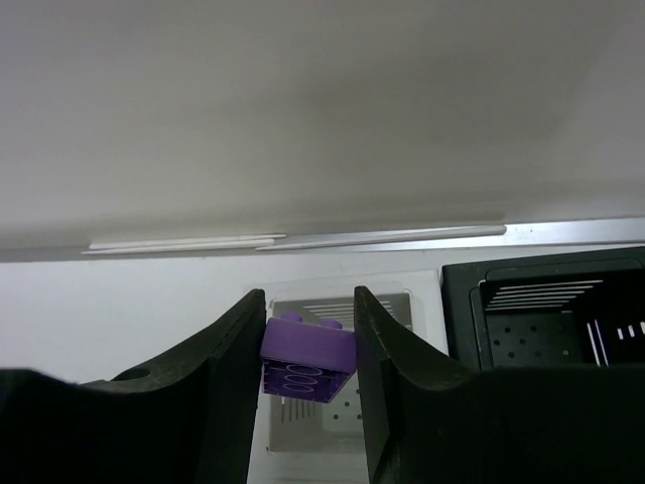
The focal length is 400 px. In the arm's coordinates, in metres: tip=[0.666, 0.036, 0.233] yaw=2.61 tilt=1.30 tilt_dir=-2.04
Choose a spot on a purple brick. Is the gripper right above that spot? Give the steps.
Purple brick: pixel (309, 360)
Going straight down, the gripper lands at: (373, 364)
Gap right in the picture ≈ 0.002 m
Gap up in the picture ≈ -0.025 m
Picture right, in the arm's axes = (cos(yaw), sin(yaw)) = (cos(2.61), sin(2.61)) = (-0.862, 0.507)
Picture up, in the arm's axes = (-sin(yaw), cos(yaw)) = (-0.507, -0.862)
Move = gap right × picture right + gap up × picture up = 0.002 × (-0.862, 0.507) + (-0.025) × (-0.507, -0.862) = (0.011, 0.023) m
Target = tip + move = (0.666, 0.036) + (0.011, 0.023) = (0.677, 0.059) m
Distance to move = √(0.011² + 0.023²) = 0.025 m
Lined up (within 0.02 m)? 0.025 ≥ 0.02, so no
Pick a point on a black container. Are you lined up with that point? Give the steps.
Black container: pixel (567, 308)
Going straight down, the gripper lands at: (373, 364)
Gap right in the picture ≈ 0.136 m
Gap up in the picture ≈ 0.025 m
Picture right, in the arm's axes = (cos(yaw), sin(yaw)) = (cos(2.61), sin(2.61)) = (-0.862, 0.507)
Picture up, in the arm's axes = (-sin(yaw), cos(yaw)) = (-0.507, -0.862)
Move = gap right × picture right + gap up × picture up = 0.136 × (-0.862, 0.507) + 0.025 × (-0.507, -0.862) = (-0.130, 0.047) m
Target = tip + move = (0.666, 0.036) + (-0.130, 0.047) = (0.536, 0.083) m
Distance to move = √((-0.130)² + 0.047²) = 0.138 m
Lined up (within 0.02 m)? 0.138 ≥ 0.02, so no
